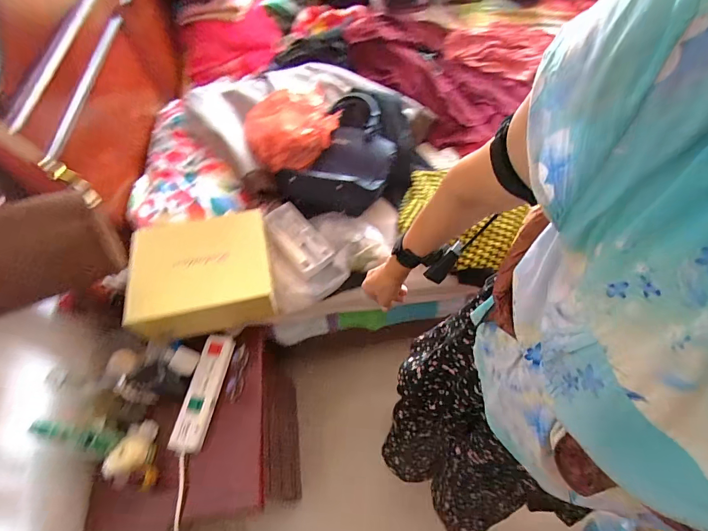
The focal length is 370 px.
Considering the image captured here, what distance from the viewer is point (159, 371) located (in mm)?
819

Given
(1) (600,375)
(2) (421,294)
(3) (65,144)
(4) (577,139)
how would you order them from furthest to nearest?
1. (3) (65,144)
2. (2) (421,294)
3. (1) (600,375)
4. (4) (577,139)

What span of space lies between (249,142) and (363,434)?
1.56 m

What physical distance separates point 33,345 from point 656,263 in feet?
3.05

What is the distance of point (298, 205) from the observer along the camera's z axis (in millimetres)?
1052

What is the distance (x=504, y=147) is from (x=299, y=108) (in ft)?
2.83

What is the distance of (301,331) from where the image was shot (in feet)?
3.34

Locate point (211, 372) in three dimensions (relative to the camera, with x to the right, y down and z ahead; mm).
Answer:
(-332, 250, 858)

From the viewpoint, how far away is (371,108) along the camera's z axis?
1.11 m

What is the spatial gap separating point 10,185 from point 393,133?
897mm

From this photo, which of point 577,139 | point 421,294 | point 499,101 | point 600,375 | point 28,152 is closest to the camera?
point 577,139

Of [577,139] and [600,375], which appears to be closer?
[577,139]

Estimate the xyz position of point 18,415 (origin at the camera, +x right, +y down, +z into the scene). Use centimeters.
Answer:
(-59.7, 26.7, 65.4)

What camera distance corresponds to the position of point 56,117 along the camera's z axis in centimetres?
105.2

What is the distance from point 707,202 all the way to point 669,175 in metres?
0.02

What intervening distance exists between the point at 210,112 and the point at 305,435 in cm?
152.7

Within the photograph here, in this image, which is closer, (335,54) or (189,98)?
(189,98)

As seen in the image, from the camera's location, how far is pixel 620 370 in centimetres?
24.0

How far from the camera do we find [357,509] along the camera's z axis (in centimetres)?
179.0

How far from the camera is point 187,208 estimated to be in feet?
3.00

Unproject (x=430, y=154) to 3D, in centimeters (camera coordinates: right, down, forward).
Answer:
(24.6, -35.9, 118.7)

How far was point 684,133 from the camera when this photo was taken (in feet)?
0.52

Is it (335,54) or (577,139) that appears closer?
(577,139)
